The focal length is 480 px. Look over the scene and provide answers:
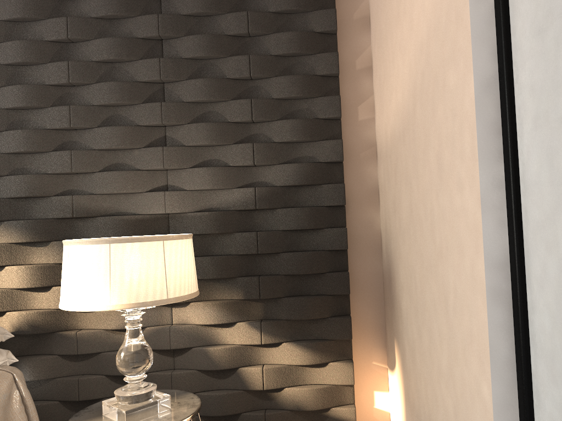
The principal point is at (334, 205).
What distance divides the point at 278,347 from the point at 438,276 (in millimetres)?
1254

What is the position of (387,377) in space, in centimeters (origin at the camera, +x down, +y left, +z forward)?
(79, -24, 223)

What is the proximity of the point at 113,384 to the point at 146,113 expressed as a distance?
121 centimetres

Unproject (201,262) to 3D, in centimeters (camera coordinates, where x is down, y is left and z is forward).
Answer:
(25, 59, 213)

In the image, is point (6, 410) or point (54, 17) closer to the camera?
point (6, 410)

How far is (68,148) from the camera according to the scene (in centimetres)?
217

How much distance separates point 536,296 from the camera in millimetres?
711

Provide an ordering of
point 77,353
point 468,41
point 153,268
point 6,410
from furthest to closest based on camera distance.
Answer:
point 77,353 > point 6,410 > point 153,268 > point 468,41

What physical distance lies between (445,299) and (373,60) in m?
1.45

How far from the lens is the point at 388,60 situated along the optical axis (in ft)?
5.66

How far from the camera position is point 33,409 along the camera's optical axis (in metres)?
1.98

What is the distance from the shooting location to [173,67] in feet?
7.10

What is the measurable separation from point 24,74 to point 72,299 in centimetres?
122

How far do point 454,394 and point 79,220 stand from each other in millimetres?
1834

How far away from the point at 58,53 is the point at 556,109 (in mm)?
2246

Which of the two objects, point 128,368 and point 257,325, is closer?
point 128,368

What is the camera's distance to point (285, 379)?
2.14 metres

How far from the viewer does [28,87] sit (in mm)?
2128

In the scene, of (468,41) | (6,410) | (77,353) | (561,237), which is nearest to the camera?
(561,237)

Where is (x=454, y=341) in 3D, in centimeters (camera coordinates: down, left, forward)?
(28, -25, 99)

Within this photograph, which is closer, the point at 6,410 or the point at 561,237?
the point at 561,237

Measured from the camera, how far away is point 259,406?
84.8 inches

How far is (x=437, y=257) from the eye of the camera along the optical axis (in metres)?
1.10
